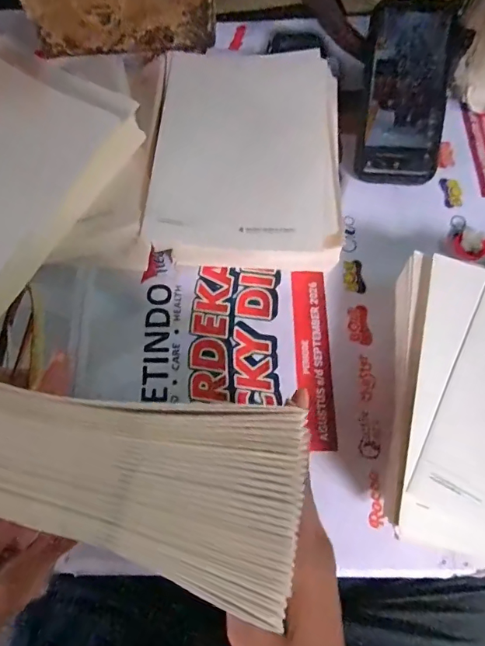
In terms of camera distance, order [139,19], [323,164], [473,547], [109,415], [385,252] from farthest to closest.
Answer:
[385,252] > [323,164] > [473,547] > [139,19] > [109,415]

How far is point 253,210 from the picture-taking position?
0.408 metres

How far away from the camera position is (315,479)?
38.8 cm

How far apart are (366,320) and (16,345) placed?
0.338m

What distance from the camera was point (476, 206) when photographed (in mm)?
480

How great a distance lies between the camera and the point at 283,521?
6.96 inches

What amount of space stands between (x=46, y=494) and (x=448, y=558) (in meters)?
0.329

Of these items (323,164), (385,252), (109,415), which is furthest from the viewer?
(385,252)

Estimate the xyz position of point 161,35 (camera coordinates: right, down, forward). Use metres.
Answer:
(-0.054, -0.191, 0.299)

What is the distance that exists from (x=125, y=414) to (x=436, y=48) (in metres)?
0.474

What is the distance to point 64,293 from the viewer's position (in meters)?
0.438

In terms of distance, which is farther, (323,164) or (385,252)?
(385,252)

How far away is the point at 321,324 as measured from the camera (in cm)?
43.4

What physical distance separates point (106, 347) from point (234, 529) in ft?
0.935

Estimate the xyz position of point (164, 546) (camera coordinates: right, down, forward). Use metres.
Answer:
(-0.031, 0.087, 0.172)

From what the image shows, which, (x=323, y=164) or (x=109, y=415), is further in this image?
(x=323, y=164)

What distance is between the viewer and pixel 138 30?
11.64 inches

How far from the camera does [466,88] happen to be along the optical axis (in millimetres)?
456

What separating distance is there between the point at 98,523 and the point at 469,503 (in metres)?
0.317

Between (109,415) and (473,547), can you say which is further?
(473,547)

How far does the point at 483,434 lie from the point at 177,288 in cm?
30.1

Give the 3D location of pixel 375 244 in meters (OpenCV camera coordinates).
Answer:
(0.135, -0.080, 0.467)

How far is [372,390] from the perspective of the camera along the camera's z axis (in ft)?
1.353
